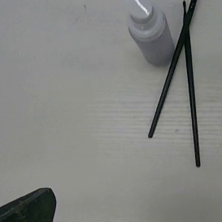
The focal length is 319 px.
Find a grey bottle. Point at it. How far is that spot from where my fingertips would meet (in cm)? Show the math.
Where the fingertips would meet: pixel (147, 195), depth: about 14.9 cm
Grey bottle: pixel (148, 33), depth: about 23.1 cm
Ahead = object depth - fingertip depth = 23.1 - 14.9 = 8.2 cm
Right of the fingertips: about -0.3 cm
Down from the fingertips: about -10.9 cm
Total distance = sqrt(ahead^2 + right^2 + down^2) = sqrt(8.2^2 + (-0.3)^2 + (-10.9)^2) = 13.6 cm
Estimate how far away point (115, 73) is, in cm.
31.9
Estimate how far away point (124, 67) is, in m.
0.318
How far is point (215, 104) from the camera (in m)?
0.310
